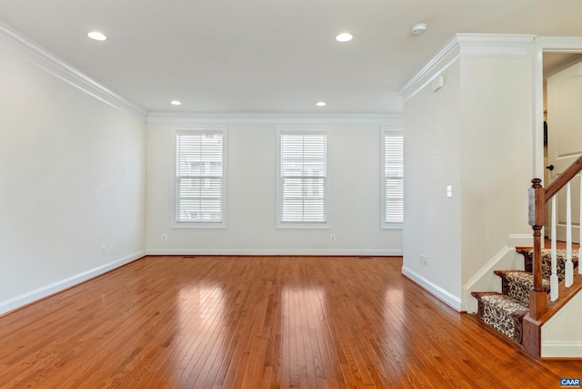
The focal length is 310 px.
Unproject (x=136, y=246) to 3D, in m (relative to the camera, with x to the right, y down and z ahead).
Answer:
(-3.00, 1.01, 6.02)

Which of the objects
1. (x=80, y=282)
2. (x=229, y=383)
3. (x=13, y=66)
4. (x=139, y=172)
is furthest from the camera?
(x=139, y=172)

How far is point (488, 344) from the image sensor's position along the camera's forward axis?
2502 millimetres

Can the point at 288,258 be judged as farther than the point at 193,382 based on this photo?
Yes

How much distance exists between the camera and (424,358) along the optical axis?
7.52ft

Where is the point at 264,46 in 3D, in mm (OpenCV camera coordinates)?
(-301, -1652, 3465)

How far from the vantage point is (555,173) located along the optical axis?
3.87 metres

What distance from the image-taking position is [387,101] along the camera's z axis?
551 cm

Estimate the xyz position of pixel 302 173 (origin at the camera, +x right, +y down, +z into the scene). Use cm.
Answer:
(24, -44, 645)

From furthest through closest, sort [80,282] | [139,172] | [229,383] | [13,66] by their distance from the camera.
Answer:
[139,172], [80,282], [13,66], [229,383]

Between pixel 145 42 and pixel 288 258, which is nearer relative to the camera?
pixel 145 42

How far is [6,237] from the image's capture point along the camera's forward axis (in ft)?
10.5

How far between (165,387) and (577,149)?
4.70 meters

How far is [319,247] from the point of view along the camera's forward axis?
6398mm

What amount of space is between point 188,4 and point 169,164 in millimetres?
4191

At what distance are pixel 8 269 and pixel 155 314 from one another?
1620 millimetres

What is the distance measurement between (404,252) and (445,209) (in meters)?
1.52

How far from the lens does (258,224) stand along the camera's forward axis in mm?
6398

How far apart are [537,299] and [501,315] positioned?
47 cm

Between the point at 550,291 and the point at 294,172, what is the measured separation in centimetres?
465

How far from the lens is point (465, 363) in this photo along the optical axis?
2.22m

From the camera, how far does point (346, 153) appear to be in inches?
253

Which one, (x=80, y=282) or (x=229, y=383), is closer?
(x=229, y=383)
